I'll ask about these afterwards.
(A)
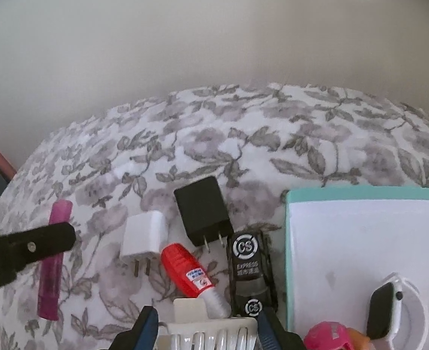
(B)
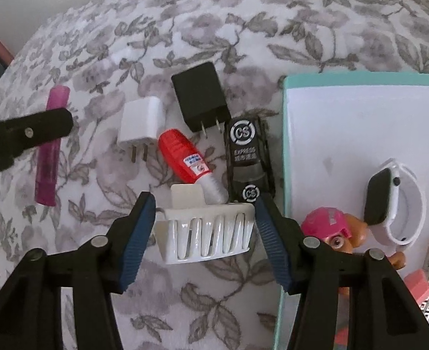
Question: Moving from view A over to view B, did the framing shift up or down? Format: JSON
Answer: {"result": "down"}

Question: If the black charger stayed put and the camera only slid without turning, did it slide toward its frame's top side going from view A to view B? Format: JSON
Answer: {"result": "no"}

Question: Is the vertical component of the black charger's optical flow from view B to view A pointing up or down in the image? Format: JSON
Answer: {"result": "down"}

